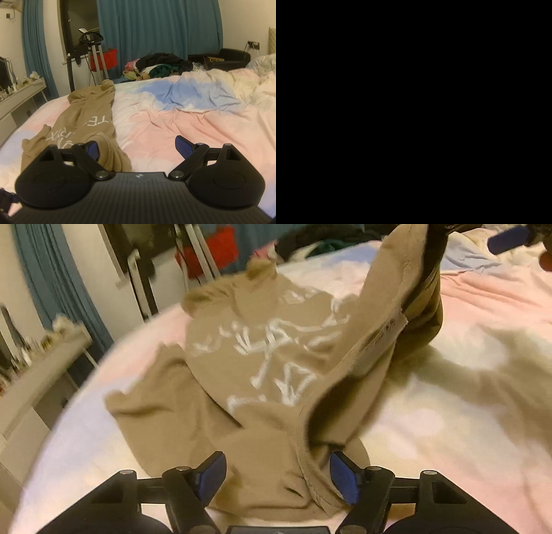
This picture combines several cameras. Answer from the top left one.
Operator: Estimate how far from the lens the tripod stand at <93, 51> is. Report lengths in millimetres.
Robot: 1014 mm
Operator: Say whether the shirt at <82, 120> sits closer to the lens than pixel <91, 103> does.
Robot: yes
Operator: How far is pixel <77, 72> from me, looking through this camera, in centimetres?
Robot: 160.8 cm
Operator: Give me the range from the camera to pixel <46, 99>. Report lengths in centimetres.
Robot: 149.0 cm
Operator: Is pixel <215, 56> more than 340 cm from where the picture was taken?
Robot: no
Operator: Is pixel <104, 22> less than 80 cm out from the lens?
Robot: no
